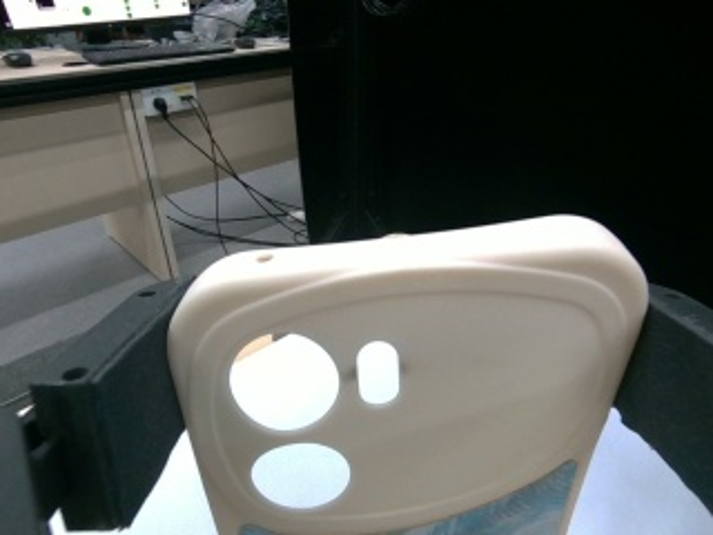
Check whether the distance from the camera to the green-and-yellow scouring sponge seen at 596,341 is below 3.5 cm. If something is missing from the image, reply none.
none
Please tell me the depth of the spot at 477,217 as seen from the camera.
126.3 cm.
what depth is the spot at 61,487 at
6.5 cm.
The spot at 346,221 farther than the case seen at 424,368 by? If something is missing from the image, reply none.
147.2 cm.
